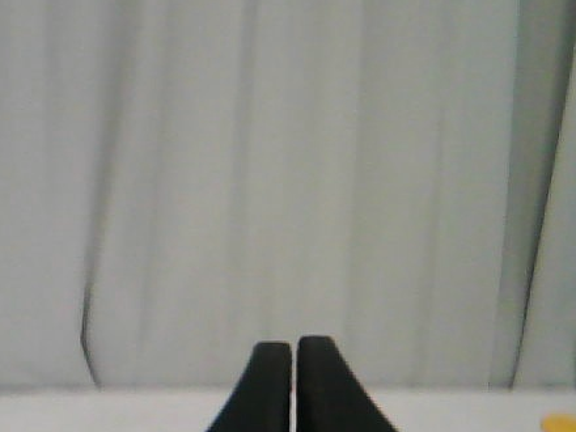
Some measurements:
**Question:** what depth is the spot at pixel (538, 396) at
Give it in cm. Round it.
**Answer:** 71 centimeters

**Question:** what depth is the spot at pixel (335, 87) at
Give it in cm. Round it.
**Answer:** 63 centimeters

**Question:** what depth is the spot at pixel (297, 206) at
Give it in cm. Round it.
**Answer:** 65 centimeters

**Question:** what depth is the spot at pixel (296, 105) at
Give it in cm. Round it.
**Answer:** 63 centimeters

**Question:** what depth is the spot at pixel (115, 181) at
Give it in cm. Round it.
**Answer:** 63 centimeters

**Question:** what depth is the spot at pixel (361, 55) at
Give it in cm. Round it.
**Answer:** 62 centimeters

